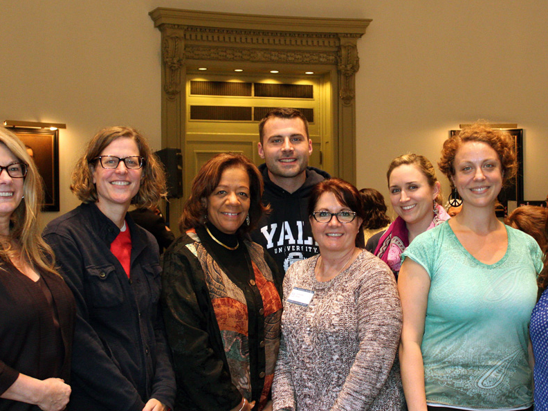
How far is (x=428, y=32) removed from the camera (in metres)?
8.13

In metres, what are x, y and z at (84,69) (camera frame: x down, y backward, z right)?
(-1.60, -7.42, -2.23)

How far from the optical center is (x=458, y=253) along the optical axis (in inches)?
85.1

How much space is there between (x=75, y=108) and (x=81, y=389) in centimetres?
577

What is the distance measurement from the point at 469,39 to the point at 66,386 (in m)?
7.50

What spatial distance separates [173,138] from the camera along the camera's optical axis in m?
7.68

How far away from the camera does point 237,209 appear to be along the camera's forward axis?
2428 mm

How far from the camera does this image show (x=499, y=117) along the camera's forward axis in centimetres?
816

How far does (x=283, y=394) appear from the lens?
2254mm

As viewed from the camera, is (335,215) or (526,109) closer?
(335,215)

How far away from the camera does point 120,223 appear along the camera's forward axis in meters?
2.36

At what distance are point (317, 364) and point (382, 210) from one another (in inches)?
90.4

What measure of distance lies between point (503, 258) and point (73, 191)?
1.61 meters

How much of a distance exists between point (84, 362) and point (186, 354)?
13.5 inches

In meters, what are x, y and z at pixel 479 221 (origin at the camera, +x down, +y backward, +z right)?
(0.06, -2.23, 0.75)

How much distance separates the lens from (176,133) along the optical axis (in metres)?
7.71

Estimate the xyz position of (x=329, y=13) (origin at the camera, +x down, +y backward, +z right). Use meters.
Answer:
(-2.50, -8.02, 0.73)

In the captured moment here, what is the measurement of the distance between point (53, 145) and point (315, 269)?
562cm

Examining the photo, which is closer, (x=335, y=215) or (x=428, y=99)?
(x=335, y=215)

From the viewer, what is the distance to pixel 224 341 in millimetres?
2280
